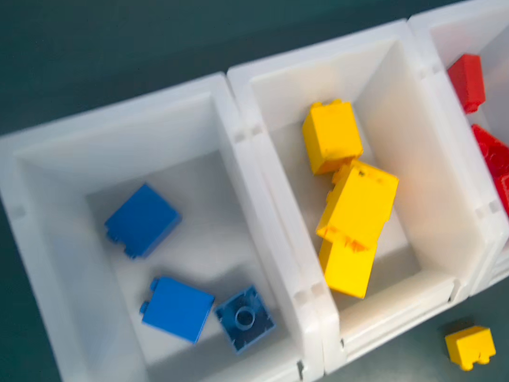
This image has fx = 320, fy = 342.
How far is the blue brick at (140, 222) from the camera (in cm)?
20.9
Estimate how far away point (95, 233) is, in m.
0.221
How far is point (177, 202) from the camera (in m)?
0.237
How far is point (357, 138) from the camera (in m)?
0.235
